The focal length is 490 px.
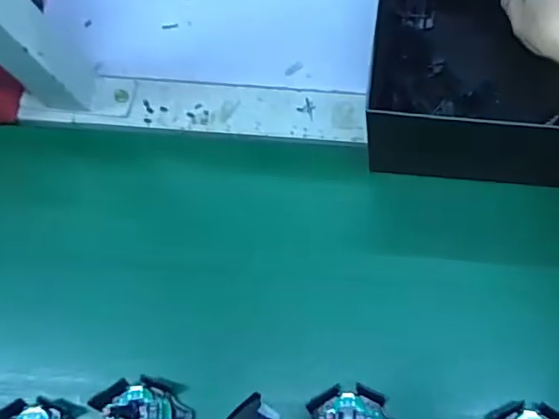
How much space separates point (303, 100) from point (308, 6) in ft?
0.35

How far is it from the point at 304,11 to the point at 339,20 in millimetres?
39

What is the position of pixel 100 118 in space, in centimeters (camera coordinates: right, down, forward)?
(-15.0, -7.8, 51.2)

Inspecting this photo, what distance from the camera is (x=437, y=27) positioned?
472mm

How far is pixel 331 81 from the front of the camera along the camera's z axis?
477 mm

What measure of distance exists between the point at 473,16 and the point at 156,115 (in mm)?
310

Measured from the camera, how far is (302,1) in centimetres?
52.5

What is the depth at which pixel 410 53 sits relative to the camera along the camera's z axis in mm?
470

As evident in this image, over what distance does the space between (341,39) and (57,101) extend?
256 mm

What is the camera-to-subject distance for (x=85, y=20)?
562mm

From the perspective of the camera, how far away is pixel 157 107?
1.651 feet

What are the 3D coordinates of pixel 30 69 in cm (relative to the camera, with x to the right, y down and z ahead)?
(-18.3, -10.5, 46.1)

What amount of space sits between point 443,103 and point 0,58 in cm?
35.1

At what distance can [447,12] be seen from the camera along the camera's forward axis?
469mm

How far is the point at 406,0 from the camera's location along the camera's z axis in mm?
468

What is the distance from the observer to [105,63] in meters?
0.53

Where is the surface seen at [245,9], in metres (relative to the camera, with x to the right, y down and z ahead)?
(-0.023, -0.195, 0.539)
